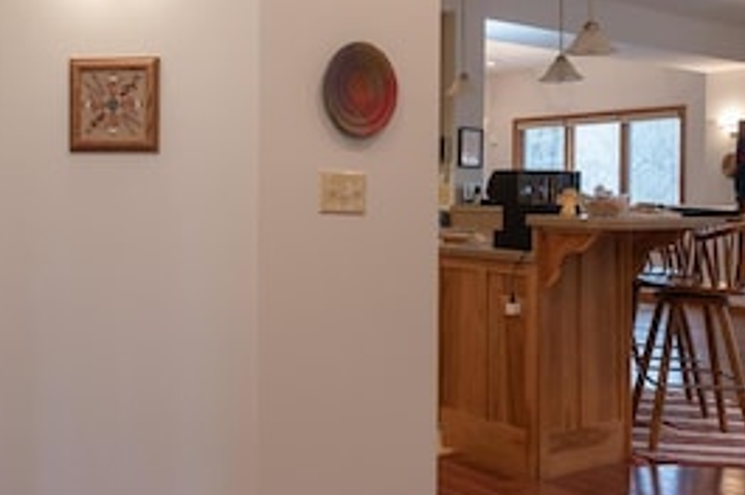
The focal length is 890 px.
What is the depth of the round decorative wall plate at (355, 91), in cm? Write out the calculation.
Endpoints: (359, 41), (359, 141)
Actual size ≈ 29.0 cm
Size in pixels = 141 - 41 = 100 px
Depth = focal length * actual size / size in pixels = 890 * 29.0 / 100 = 258.1 cm
